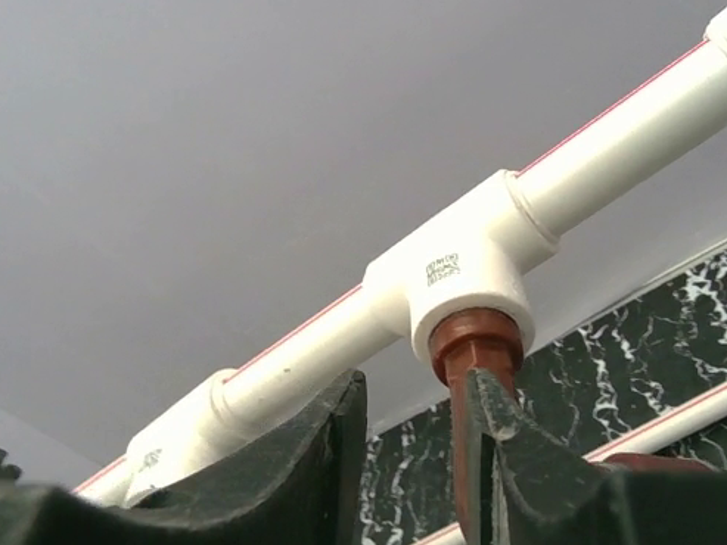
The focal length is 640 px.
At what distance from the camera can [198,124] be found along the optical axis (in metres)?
0.68

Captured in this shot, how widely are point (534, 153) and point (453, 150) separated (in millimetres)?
83

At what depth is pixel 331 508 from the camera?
118 millimetres

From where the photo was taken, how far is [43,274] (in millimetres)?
820

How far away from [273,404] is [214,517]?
0.19 meters

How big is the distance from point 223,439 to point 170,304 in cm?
59.0

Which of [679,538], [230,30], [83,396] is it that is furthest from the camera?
[83,396]

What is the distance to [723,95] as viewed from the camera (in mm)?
172

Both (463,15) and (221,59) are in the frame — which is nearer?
(463,15)

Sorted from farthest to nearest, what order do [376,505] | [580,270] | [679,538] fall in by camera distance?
[376,505] > [580,270] > [679,538]

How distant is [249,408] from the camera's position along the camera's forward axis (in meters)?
0.25

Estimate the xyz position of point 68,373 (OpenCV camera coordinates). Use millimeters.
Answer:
(-399, 140, 920)

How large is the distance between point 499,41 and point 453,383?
0.49 metres

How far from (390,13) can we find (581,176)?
449 millimetres

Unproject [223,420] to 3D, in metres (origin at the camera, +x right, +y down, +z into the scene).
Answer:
(-0.054, 0.059, 0.257)

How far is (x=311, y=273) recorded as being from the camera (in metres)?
0.77

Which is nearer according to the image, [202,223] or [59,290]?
[202,223]

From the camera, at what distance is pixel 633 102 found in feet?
0.61

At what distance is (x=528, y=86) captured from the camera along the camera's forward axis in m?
0.61

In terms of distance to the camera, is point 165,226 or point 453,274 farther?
point 165,226

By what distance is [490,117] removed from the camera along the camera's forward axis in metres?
0.63

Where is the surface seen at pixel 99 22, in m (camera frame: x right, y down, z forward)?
(-0.240, -0.229, 0.633)

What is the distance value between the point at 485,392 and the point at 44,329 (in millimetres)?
869
